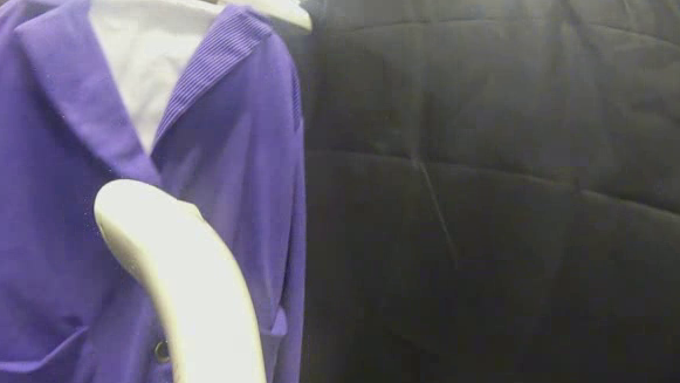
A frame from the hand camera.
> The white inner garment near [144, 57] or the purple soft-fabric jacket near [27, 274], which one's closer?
The purple soft-fabric jacket is nearer the lens.
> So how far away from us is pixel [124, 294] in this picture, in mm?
It's roughly 268 mm from the lens.
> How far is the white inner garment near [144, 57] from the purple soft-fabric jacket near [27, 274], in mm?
The distance is about 240 mm.
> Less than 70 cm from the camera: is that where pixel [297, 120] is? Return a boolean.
True
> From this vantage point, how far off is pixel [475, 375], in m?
Pixel [475, 375] sits about 0.617 m away.
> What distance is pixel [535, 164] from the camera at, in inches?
It's roughly 24.7 in from the lens.
